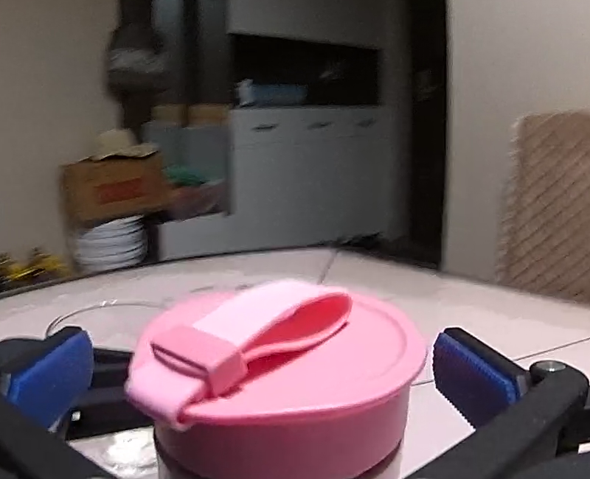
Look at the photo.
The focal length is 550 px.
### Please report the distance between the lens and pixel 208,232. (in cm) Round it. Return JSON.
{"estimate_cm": 235}

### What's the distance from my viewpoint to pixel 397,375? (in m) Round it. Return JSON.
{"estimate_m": 0.15}

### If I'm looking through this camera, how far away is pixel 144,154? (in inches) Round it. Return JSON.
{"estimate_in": 83}

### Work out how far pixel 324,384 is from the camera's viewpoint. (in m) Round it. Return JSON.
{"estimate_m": 0.14}

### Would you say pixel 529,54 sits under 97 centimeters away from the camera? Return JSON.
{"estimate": false}

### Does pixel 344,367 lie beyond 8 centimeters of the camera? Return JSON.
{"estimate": true}

